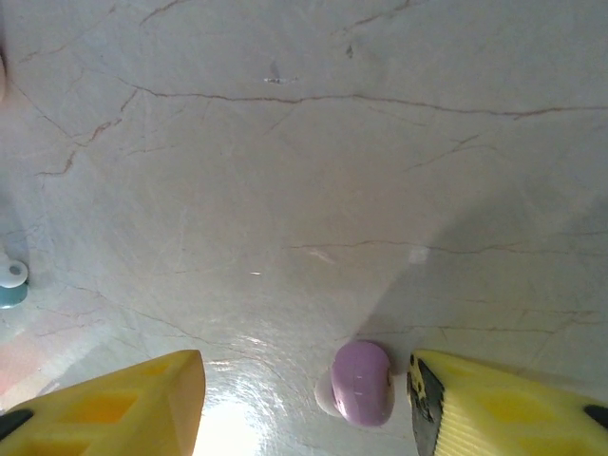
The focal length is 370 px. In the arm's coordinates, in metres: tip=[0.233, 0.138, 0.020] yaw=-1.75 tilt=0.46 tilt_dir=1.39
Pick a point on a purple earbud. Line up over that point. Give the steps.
Purple earbud: pixel (362, 383)
Going straight down, the gripper lands at: (324, 339)
Error right in the picture ≈ 0.014 m
Error up in the picture ≈ 0.000 m
Picture right, in the arm's axes = (cos(yaw), sin(yaw)) = (cos(-1.75), sin(-1.75)) = (-0.178, -0.984)
Picture up, in the arm's axes = (-sin(yaw), cos(yaw)) = (0.984, -0.178)
Move = error right * picture right + error up * picture up = 0.014 * (-0.178, -0.984) + 0.000 * (0.984, -0.178) = (-0.002, -0.014) m
Target = tip + move = (0.233, 0.138) + (-0.002, -0.014) = (0.231, 0.124) m
Distance to move = sqrt((-0.002)^2 + (-0.014)^2) = 0.014 m
Already lined up (within 0.02 m)? 0.014 < 0.02, so yes
